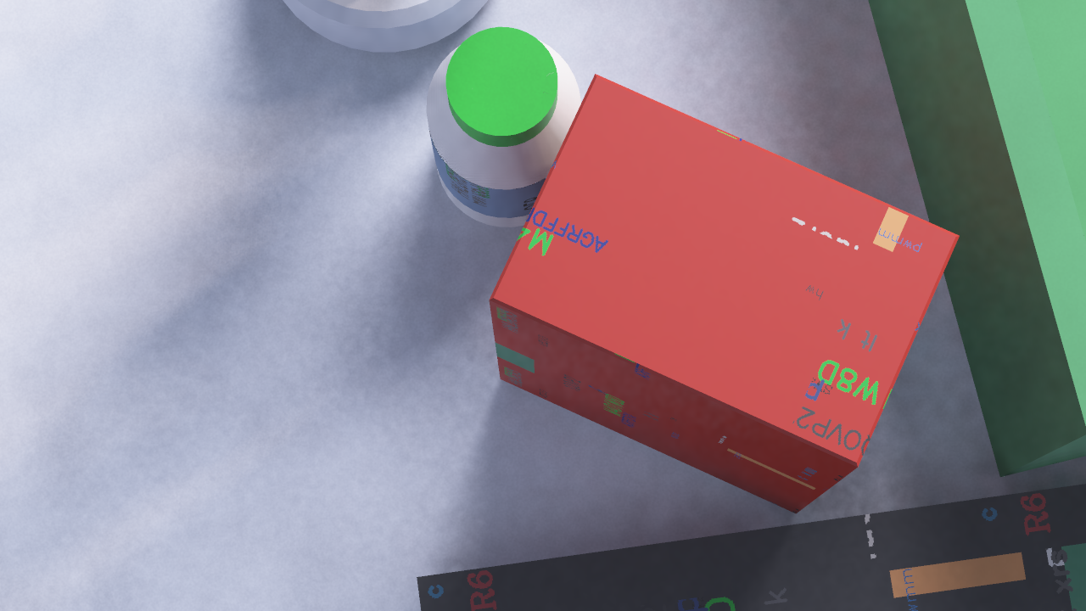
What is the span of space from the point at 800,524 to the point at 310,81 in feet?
0.660

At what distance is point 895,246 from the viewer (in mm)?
592

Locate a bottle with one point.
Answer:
(499,122)

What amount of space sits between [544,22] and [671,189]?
0.173m

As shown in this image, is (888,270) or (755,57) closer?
(888,270)

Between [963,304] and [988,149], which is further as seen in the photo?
[963,304]

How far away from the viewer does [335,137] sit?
74.8cm

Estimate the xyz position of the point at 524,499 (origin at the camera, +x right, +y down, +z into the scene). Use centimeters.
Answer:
(-0.5, 5.8, 73.1)

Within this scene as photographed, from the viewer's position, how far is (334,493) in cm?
73.1

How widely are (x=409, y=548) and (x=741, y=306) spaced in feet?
0.587

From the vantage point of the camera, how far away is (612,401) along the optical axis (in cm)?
67.0

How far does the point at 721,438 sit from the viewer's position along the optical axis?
64.3 cm

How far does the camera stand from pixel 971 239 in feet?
2.271

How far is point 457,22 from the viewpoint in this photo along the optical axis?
742 millimetres

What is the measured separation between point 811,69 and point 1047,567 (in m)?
0.167

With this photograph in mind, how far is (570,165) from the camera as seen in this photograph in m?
0.595

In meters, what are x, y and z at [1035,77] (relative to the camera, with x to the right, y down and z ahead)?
(0.126, -0.058, 0.627)

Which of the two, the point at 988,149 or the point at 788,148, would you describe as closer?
the point at 988,149
